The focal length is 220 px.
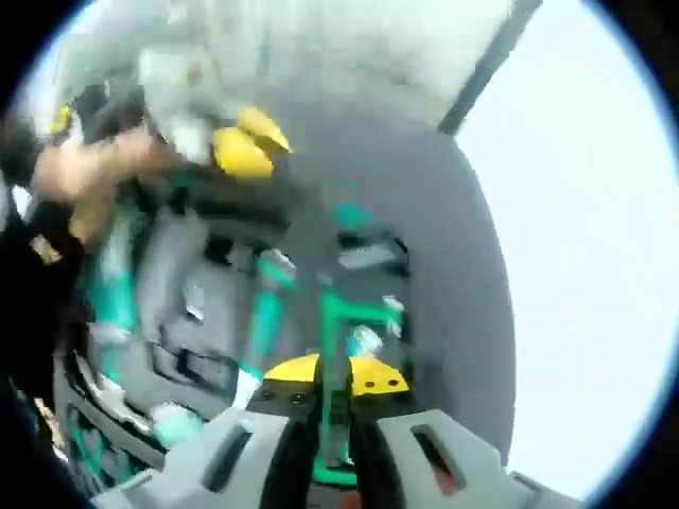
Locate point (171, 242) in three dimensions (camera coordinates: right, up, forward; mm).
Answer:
(-165, 11, 179)

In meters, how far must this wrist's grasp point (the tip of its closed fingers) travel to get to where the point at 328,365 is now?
0.058

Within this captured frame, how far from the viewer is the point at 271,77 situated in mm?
497

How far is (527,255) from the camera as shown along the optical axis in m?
0.291

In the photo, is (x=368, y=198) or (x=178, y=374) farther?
(x=368, y=198)

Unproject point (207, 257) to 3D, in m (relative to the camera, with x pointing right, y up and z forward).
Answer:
(-0.122, -0.004, 0.185)

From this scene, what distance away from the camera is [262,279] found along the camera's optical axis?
0.621 feet

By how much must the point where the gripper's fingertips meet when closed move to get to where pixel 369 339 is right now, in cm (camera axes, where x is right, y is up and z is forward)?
(1.7, -2.0, 5.5)

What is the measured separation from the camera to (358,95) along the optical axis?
0.549 m

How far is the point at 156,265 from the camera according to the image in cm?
16.4

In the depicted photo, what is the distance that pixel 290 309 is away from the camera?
18.3 cm

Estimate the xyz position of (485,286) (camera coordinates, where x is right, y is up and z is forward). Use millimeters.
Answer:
(231, -52, 293)

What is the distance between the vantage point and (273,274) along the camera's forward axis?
0.194m

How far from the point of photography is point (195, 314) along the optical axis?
0.523 feet

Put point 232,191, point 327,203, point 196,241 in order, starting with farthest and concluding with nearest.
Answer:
point 327,203 → point 232,191 → point 196,241

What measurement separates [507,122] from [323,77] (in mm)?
513

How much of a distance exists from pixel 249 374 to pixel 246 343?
0.087 ft

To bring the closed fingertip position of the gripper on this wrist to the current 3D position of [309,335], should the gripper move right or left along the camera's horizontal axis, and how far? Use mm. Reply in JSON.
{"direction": "left", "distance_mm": 35}

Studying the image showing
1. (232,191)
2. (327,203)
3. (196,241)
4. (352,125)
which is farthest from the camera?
(352,125)

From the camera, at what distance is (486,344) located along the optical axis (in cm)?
24.1

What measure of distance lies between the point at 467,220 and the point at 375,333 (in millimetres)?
301

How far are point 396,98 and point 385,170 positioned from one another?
0.376 m

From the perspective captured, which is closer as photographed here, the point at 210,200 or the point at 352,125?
the point at 210,200

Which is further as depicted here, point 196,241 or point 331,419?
point 196,241

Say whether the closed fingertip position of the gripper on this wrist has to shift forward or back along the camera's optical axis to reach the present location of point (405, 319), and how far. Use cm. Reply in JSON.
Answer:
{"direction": "forward", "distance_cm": 7.8}

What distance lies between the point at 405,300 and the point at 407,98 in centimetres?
61.9

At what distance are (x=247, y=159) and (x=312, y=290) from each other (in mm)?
128
